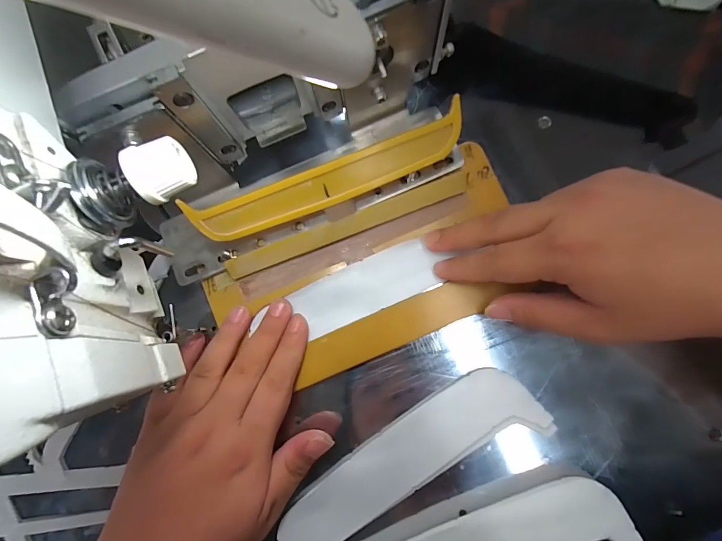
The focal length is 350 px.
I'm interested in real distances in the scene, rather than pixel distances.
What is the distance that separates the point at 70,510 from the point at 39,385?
25.6cm

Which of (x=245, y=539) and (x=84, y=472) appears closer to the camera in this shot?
(x=245, y=539)

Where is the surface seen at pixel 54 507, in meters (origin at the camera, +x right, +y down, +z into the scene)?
(-0.217, 0.168, 0.249)

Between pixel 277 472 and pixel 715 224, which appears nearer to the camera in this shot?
pixel 715 224

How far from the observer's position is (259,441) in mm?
211

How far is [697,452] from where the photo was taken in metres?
0.237

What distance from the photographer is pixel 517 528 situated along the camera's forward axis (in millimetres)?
223

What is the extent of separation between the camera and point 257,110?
0.237m

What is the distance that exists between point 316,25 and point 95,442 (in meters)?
0.313

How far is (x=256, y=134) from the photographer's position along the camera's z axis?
23.6 centimetres

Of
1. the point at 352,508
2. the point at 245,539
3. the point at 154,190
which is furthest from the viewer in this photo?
the point at 352,508

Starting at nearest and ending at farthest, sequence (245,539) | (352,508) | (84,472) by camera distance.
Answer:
1. (245,539)
2. (352,508)
3. (84,472)

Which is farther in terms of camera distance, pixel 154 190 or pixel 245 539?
pixel 245 539

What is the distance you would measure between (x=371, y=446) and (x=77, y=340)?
19.1 cm

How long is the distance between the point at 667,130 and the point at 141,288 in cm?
35.8

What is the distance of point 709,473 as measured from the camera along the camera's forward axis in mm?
236

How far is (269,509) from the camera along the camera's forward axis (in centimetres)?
21.1

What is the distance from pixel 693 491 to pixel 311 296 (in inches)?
11.61

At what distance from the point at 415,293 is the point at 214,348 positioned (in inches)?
5.54

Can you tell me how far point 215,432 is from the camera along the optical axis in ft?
0.683

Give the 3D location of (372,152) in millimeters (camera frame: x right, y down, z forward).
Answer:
(8, -77, 231)

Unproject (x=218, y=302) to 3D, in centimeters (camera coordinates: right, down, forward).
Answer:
(-10.4, 2.3, 25.5)

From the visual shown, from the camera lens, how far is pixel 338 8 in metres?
0.085
